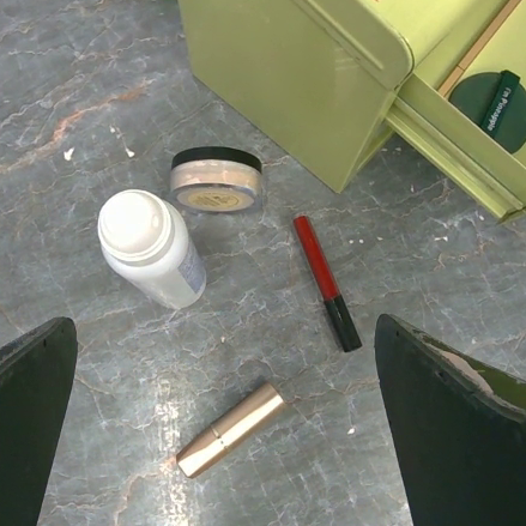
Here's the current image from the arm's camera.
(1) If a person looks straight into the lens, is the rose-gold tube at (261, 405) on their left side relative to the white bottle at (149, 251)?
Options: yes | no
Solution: yes
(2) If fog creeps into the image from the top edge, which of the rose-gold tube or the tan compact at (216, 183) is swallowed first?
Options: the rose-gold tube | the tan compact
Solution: the tan compact
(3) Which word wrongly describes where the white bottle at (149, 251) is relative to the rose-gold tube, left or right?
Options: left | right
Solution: right
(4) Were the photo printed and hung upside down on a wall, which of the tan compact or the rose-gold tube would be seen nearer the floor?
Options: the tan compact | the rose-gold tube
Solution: the tan compact
